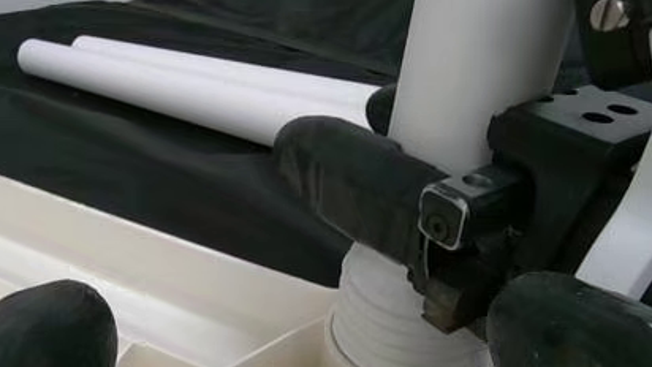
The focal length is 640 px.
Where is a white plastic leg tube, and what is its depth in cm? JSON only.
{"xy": [244, 111], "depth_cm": 40.2}
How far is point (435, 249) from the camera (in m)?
0.14
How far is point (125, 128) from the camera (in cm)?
44.4
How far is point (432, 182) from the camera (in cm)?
13.9
